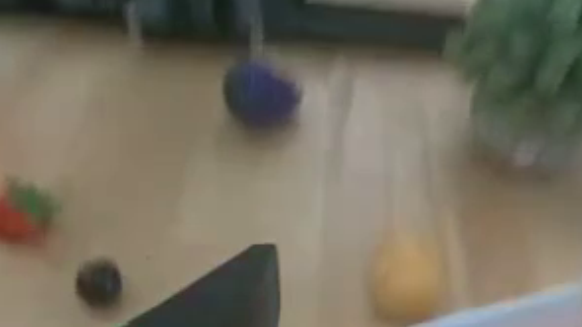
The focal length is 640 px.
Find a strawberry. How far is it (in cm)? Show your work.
Location: (22, 215)
Edges: (11, 241), (33, 186)
Span in pixels = sqrt((33 - 11)^2 + (241 - 186)^2) = 59 px
Physical span ≈ 3.5 cm
Depth = focal length * physical span / span in pixels = 640 * 3.5 / 59 = 38.0 cm
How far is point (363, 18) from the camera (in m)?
0.616
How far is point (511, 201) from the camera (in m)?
0.468
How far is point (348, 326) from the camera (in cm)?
37.3
